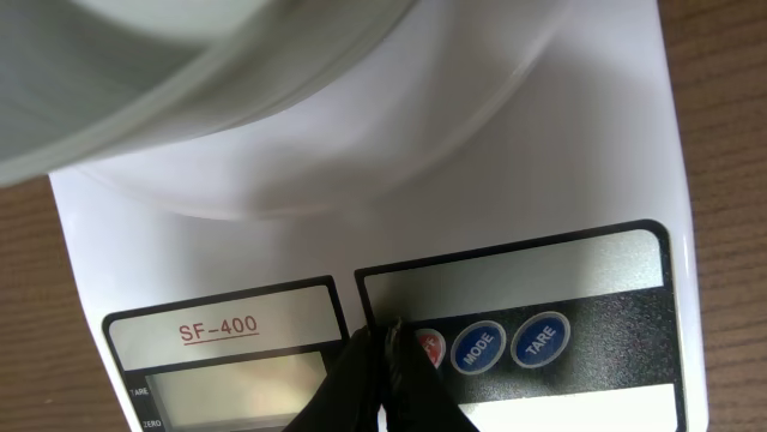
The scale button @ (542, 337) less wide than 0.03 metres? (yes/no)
yes

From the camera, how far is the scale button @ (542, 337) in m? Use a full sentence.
The picture puts the scale button @ (542, 337) at a depth of 0.089 metres.

